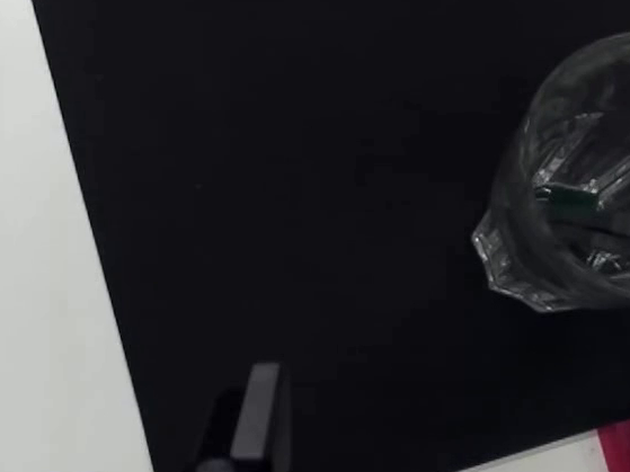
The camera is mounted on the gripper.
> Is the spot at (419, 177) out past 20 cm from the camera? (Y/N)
Y
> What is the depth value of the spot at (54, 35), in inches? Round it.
14
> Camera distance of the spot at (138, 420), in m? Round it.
0.32
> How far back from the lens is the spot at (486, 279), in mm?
332
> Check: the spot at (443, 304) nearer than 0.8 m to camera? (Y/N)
Y
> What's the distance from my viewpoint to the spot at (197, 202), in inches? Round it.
13
